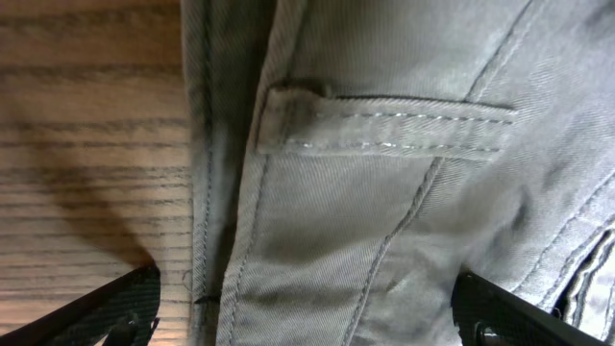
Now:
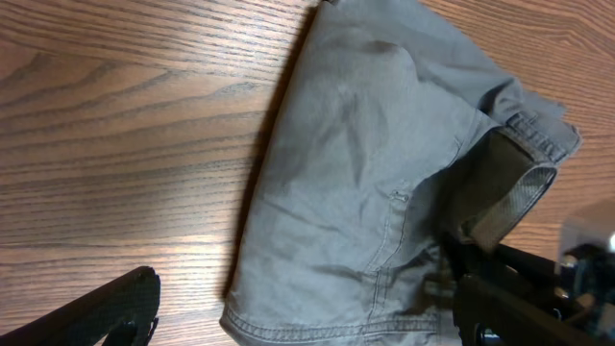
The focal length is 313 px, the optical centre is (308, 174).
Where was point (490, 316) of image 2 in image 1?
on the gripper
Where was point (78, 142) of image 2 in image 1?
[142, 77]
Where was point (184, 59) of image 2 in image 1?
out of view
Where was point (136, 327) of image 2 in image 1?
on the gripper
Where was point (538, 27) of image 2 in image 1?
out of view
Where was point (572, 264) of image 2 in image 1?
moved
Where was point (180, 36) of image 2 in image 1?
out of view
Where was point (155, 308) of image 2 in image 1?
on the gripper
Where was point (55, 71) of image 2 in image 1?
out of view
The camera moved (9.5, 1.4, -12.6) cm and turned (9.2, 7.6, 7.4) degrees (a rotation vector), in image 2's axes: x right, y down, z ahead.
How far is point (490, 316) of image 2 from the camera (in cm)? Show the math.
In image 1: it moves with the camera, so can't triangulate
Estimated depth ≈ 7.8 cm
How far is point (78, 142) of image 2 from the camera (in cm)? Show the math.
In image 1: (142, 77)
Lens distortion: small
Corrected for the turn = (142, 77) rotated by (-9.2, -7.6, -7.4) degrees = (82, 150)
Disparity in y = 150 - 142 = 8 px, too small to triangulate
Estimated depth ≈ 19.0 cm
